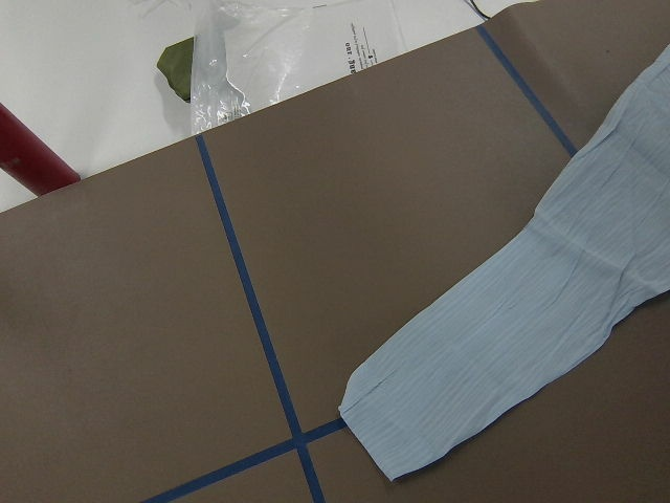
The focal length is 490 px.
How far off is the surface at x=103, y=166 from whoever took this picture? 752 mm.
Check the photo: how much farther is the surface at x=58, y=68 than the surface at x=18, y=299? 284 mm.
Could you tell me how far apart the surface at x=18, y=299 and the surface at x=488, y=249 really are? 540 mm.
I need to know: is the surface at x=579, y=107 over 300 mm from the camera? Yes.
Give the depth of the surface at x=488, y=249 relative to the camera. 525 mm.
